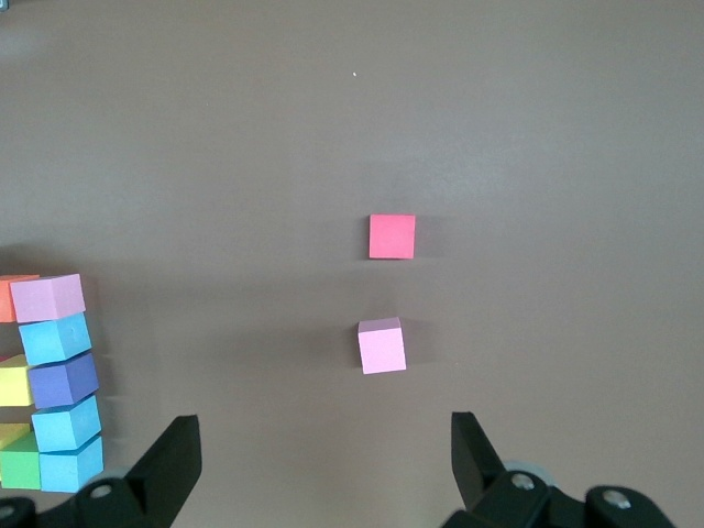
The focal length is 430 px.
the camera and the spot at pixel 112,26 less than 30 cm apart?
nope

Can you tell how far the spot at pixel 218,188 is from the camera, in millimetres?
about 637 mm

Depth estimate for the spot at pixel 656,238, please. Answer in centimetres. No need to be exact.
about 61 cm

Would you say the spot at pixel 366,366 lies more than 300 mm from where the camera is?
yep

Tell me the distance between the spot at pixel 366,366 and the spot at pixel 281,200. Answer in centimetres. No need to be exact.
about 27 cm

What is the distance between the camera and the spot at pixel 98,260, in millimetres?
about 662 mm

